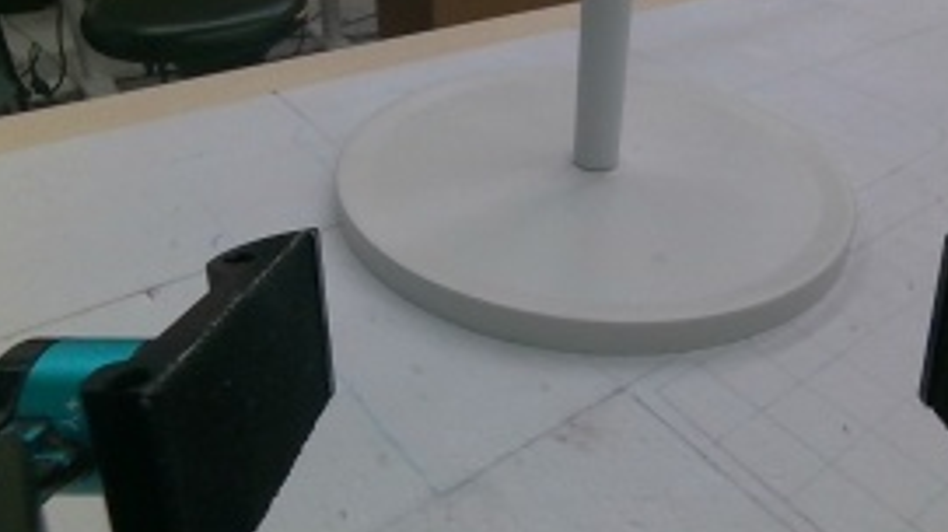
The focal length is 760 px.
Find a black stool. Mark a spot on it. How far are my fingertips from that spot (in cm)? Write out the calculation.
Where the fingertips would meet: at (622, 277), depth ≈ 11.2 cm
Black stool: at (201, 22), depth ≈ 103.1 cm
Forward = object depth - fingertip depth = 103.1 - 11.2 = 91.9 cm
Right of the fingertips ≈ -48.7 cm
Down from the fingertips ≈ -29.3 cm
Straight-line distance = √(forward² + right² + down²) = √(91.9² + (-48.7)² + (-29.3)²) = 108.1 cm
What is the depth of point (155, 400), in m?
0.064
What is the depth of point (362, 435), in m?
0.198
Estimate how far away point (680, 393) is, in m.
0.220
